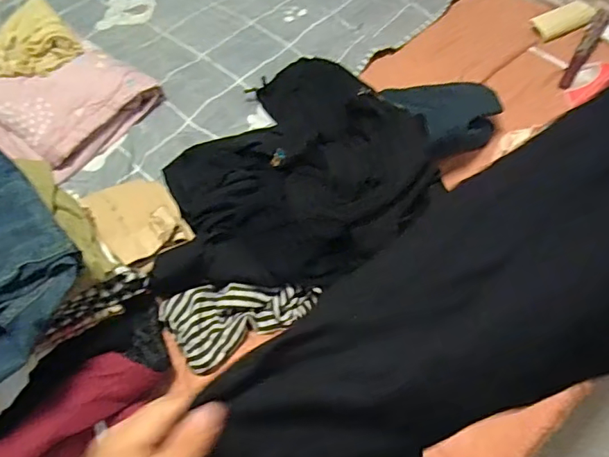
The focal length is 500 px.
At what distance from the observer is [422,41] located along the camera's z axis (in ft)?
4.15

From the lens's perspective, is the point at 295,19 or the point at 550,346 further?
the point at 295,19

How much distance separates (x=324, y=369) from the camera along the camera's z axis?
10.57 inches

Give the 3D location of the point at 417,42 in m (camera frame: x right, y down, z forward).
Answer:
(0.286, -0.472, 1.262)

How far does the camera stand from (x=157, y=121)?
113.9 centimetres

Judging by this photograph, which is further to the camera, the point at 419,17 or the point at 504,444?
the point at 419,17

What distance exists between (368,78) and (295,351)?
1029 mm

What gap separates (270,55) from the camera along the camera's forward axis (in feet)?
4.13

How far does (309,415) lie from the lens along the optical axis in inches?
10.93

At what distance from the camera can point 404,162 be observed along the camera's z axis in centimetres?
86.4

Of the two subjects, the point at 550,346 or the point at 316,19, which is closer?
the point at 550,346

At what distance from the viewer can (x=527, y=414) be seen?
0.74m

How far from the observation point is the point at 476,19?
128.8 centimetres

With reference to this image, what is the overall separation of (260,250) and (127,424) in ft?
1.98

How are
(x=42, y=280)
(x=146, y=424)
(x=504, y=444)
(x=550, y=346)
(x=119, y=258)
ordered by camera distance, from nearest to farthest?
1. (x=550, y=346)
2. (x=146, y=424)
3. (x=42, y=280)
4. (x=504, y=444)
5. (x=119, y=258)

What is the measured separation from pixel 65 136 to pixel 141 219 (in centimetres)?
30.8

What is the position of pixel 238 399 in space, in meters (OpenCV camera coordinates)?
(-0.038, 0.097, 0.283)

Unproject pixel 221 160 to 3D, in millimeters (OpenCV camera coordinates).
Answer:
(-167, -138, 1003)

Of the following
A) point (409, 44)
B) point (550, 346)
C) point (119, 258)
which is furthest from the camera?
point (409, 44)

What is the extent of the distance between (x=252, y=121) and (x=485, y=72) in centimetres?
57.8

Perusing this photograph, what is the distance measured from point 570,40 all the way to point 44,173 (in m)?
1.22

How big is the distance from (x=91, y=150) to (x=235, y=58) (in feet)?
1.40

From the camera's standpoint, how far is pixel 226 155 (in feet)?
3.31
